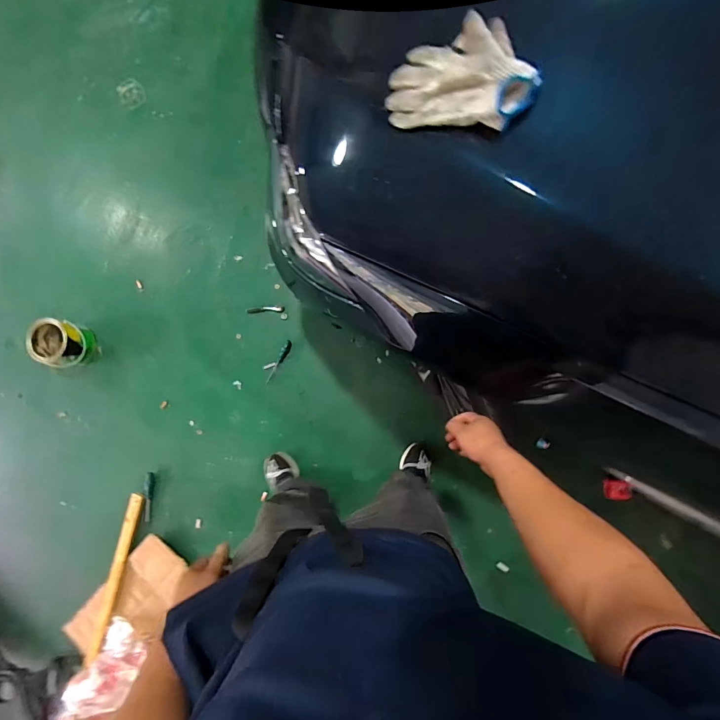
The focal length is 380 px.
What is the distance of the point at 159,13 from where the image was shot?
1.60 m

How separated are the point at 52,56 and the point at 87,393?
4.589ft

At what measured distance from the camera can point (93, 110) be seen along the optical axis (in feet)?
5.17

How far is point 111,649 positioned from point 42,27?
8.139ft

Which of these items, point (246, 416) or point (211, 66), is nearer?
point (246, 416)

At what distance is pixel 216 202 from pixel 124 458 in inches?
42.55

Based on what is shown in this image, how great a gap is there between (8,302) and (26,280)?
0.408ft

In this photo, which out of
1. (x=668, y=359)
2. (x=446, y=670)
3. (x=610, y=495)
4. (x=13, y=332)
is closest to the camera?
(x=446, y=670)

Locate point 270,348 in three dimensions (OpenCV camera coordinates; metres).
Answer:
(-0.342, -0.041, 1.452)

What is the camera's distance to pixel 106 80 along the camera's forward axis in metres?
1.57

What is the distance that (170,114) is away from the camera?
61.48 inches

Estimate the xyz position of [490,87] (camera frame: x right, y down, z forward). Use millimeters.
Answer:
(178, -372, 538)

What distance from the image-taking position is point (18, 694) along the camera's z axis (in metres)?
1.33

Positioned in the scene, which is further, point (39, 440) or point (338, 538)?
point (39, 440)

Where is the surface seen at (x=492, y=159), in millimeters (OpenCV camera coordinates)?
(194, -293, 574)

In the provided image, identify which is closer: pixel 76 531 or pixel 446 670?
pixel 446 670

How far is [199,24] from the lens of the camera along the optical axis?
1.61 meters

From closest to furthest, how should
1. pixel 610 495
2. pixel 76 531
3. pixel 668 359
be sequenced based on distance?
pixel 668 359 < pixel 610 495 < pixel 76 531

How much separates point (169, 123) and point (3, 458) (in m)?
1.50

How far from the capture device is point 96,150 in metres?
1.58

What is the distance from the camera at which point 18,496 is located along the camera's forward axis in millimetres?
1480

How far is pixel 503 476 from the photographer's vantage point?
0.54 m

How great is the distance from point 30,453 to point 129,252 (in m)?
0.90
